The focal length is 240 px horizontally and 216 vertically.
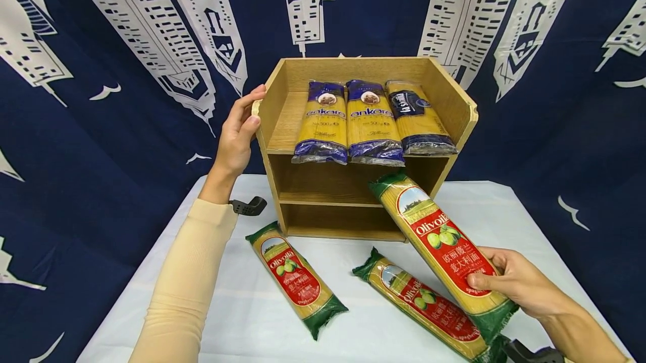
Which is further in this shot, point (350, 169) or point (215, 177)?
point (350, 169)

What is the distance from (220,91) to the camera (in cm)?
57.2

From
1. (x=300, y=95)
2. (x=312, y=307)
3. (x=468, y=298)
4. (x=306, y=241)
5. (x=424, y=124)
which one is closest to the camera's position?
(x=468, y=298)

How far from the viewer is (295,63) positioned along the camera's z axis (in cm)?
52.5

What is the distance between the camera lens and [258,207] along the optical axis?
413mm

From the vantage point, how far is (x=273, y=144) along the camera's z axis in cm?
41.4

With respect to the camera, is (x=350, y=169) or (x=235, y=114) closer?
(x=235, y=114)

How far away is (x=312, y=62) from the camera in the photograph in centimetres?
52.4

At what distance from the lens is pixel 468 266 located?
1.180ft

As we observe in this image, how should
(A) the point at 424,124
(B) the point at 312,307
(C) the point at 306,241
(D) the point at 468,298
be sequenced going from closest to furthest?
(D) the point at 468,298
(A) the point at 424,124
(B) the point at 312,307
(C) the point at 306,241

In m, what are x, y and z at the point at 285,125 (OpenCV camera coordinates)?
(-0.059, -0.120, 0.459)

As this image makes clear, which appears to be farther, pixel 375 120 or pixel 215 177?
pixel 375 120

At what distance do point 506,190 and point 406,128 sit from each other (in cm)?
56.3

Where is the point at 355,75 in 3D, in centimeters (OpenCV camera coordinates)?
(8.5, -26.3, 53.1)

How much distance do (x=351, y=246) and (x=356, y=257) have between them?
3.4 centimetres

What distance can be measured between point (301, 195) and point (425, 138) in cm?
27.4

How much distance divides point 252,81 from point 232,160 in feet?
0.939

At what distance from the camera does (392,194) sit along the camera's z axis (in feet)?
1.312

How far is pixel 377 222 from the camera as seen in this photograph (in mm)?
640

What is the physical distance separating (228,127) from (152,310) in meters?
0.295

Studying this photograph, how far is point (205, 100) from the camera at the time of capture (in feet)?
1.998

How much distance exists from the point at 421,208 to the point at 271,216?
1.388 ft

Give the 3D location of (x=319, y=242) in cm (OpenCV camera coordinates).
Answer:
(0.7, 17.2, 61.8)
